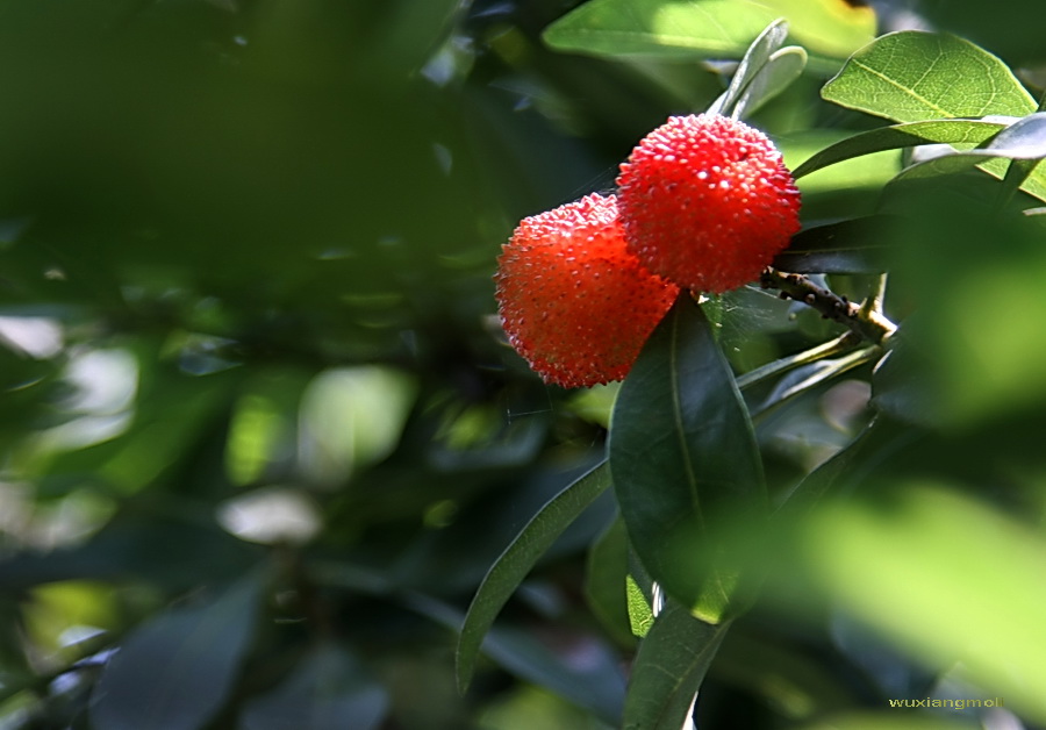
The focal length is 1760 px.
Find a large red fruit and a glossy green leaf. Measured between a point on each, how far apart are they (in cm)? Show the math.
Large red fruit: pixel (577, 294), depth ≈ 20.5 cm
Glossy green leaf: pixel (683, 460), depth ≈ 18.8 cm
Difference in the image plane ≈ 2.1 cm
Depth difference = 20.5 - 18.8 = 1.7 cm
Straight-line distance = sqrt(difference in the image plane^2 + depth difference^2) = sqrt(2.1^2 + 1.7^2) = 2.7 cm
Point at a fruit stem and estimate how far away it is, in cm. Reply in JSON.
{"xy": [832, 305], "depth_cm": 21.0}
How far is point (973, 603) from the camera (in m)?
0.112
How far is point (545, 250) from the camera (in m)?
0.207
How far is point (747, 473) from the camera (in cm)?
18.3
